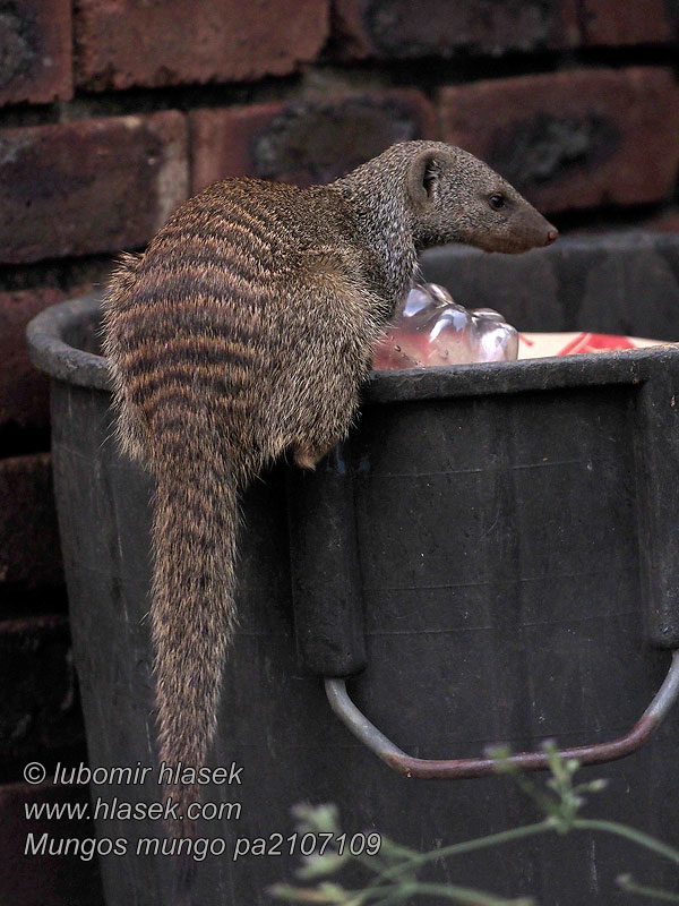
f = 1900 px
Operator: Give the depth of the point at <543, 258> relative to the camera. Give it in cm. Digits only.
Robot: 167
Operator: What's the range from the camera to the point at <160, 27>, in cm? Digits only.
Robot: 160
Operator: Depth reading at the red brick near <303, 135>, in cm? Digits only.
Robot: 168
